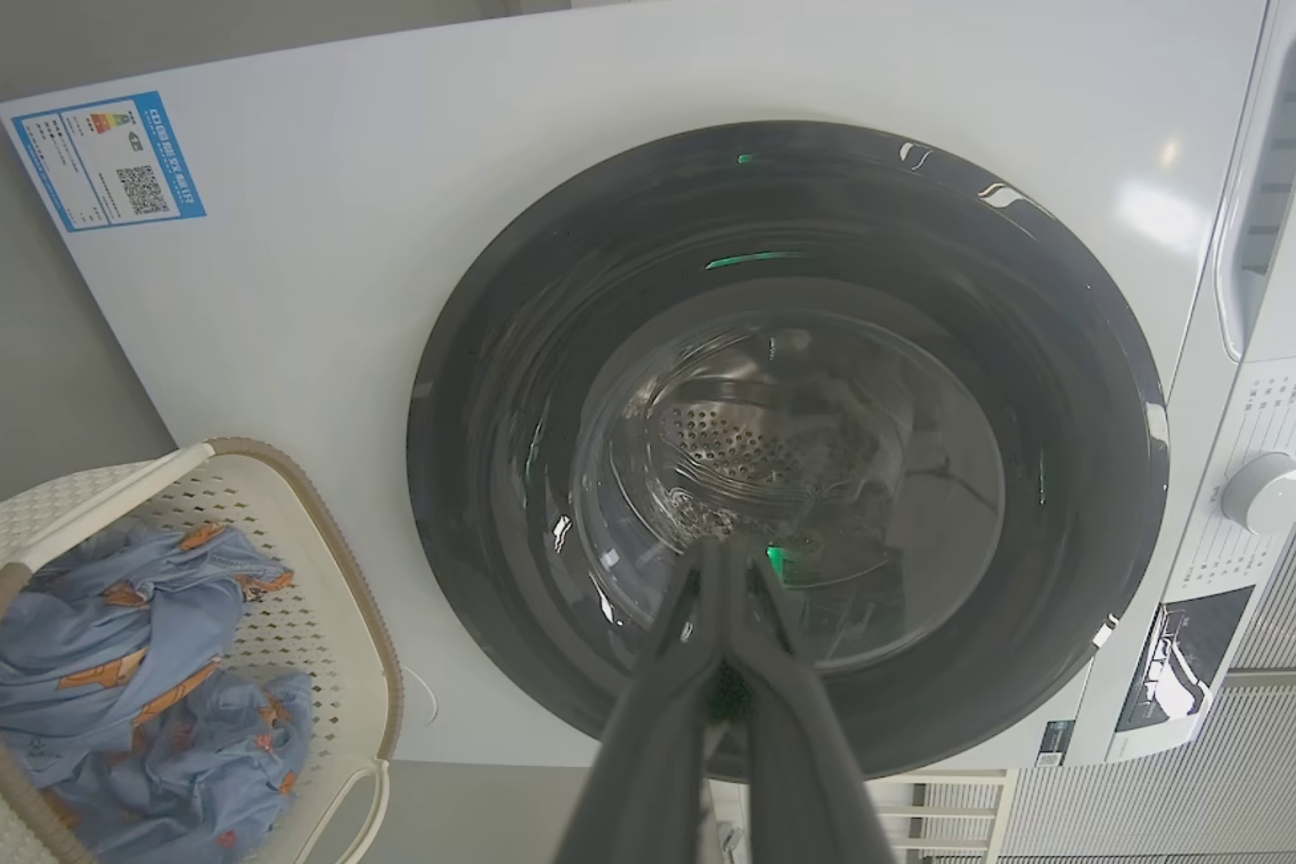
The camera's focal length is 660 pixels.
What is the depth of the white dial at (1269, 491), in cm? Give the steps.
Physical size ≈ 5.1 cm
Edge pixels: (1246, 528), (1291, 457)
Size in the image = √((1291 − 1246)² + (528 − 457)²) = 84 px
Distance from the camera = focal length × physical size ÷ size in the image = 660 × 5.1 ÷ 84 = 40.1 cm
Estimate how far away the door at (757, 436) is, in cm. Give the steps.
Physical size ≈ 44.0 cm
Edge pixels: (413, 390), (1164, 491)
Size in the image = √((1164 − 413)² + (491 − 390)²) = 758 px
Distance from the camera = focal length × physical size ÷ size in the image = 660 × 44.0 ÷ 758 = 38.3 cm
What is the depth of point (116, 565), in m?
0.365
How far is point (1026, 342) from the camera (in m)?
0.359
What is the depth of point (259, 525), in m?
0.437
